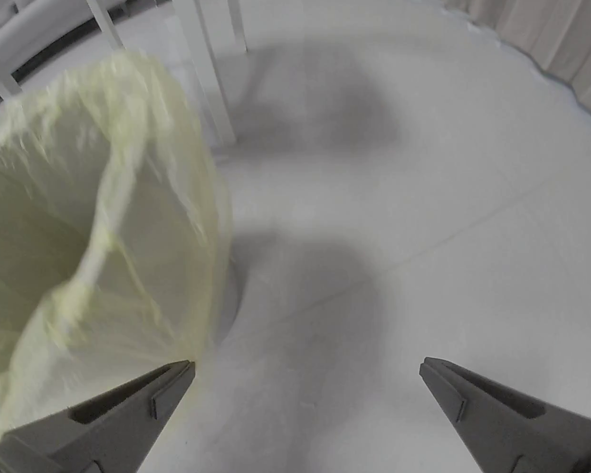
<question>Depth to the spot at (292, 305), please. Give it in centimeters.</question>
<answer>27.9 cm</answer>
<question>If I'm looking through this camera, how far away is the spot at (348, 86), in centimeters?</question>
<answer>45.3 cm</answer>
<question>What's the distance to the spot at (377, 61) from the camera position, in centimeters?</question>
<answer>50.3 cm</answer>
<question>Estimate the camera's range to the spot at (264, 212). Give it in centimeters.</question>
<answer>33.3 cm</answer>
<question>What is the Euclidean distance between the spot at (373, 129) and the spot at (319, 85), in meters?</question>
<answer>0.167 m</answer>
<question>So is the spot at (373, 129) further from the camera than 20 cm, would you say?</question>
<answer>yes</answer>
